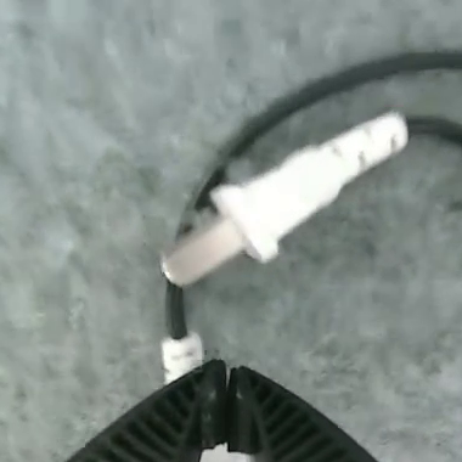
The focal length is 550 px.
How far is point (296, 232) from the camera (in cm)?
12.2
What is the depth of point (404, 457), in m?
0.148
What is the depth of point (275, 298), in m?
0.128
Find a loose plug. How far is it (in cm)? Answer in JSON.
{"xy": [297, 182], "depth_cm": 10.6}
